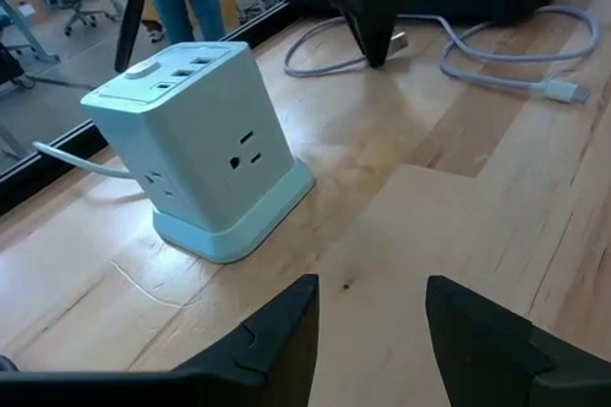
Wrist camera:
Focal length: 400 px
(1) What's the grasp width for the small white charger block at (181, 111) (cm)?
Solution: 8.0 centimeters
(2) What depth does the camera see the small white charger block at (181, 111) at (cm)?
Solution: 16.8 centimeters
